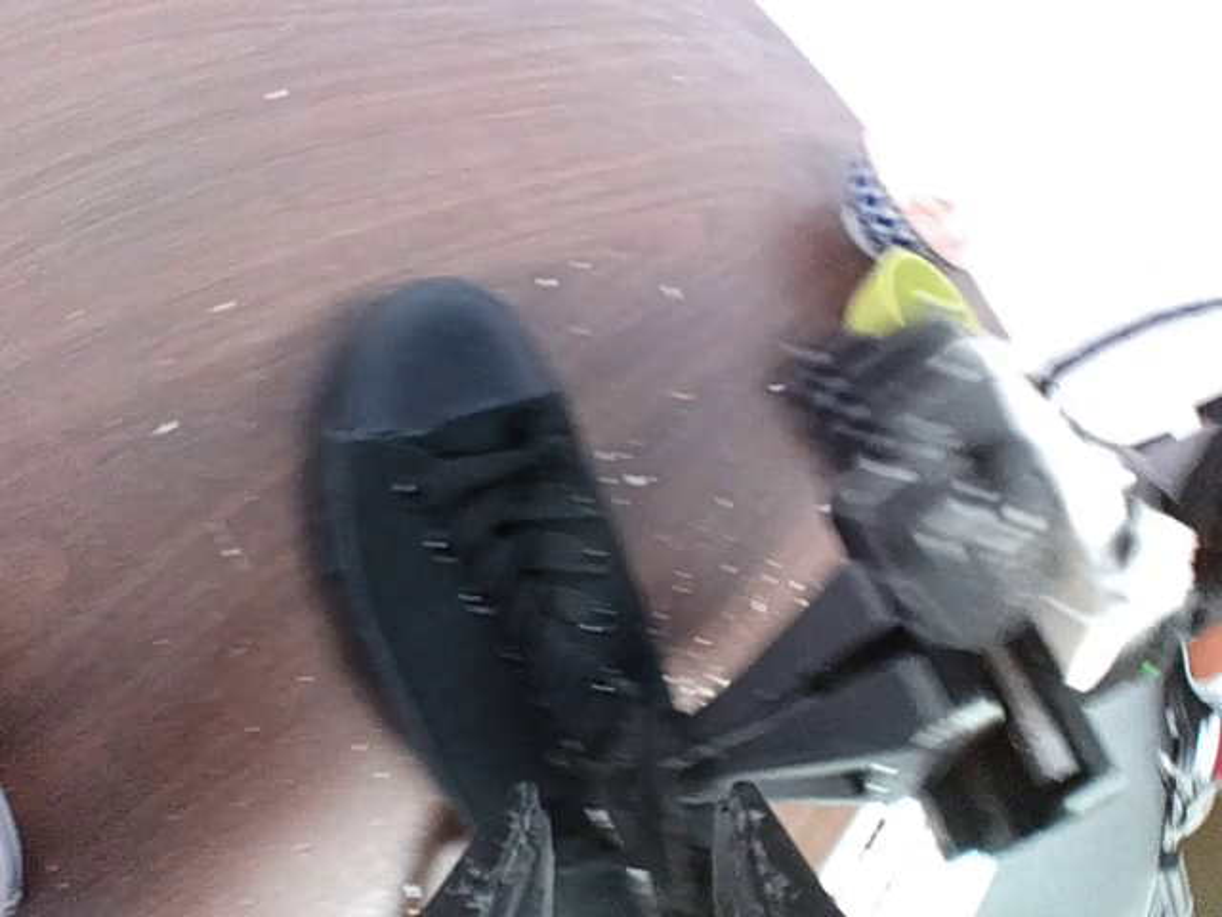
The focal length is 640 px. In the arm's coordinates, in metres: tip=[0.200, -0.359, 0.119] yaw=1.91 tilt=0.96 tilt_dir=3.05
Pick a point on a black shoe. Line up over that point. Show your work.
Black shoe: pixel (493, 610)
Going straight down, the gripper lands at: (483, 780)
Error right in the picture ≈ -0.002 m
Error up in the picture ≈ 0.045 m
Picture right, in the arm's axes = (cos(yaw), sin(yaw)) = (cos(1.91), sin(1.91)) = (-0.333, 0.943)
Picture up, in the arm's axes = (-sin(yaw), cos(yaw)) = (-0.943, -0.333)
Move = error right × picture right + error up × picture up = -0.002 × (-0.333, 0.943) + 0.045 × (-0.943, -0.333) = (-0.042, -0.017) m
New position = tip + move = (0.200, -0.359) + (-0.042, -0.017) = (0.158, -0.376) m
Distance to move = √((-0.042)² + (-0.017)²) = 0.045 m
Already lined up (within 0.02 m)? 0.045 ≥ 0.02, so no
